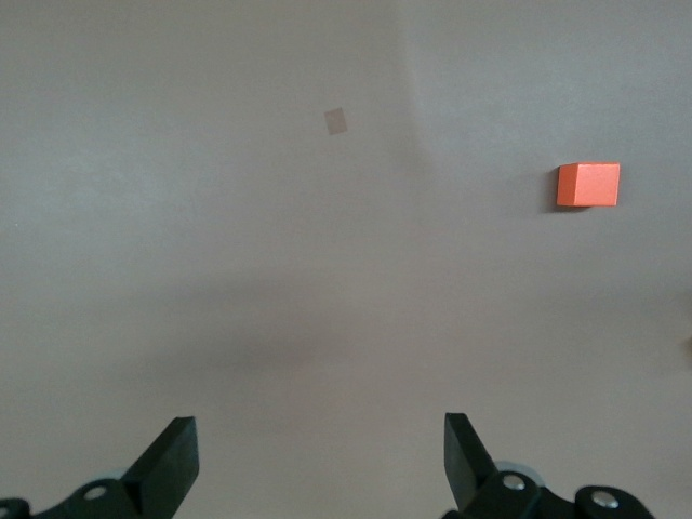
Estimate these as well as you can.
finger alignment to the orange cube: right 0.283 m, then up 0.126 m
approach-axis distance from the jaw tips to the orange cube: 0.325 m
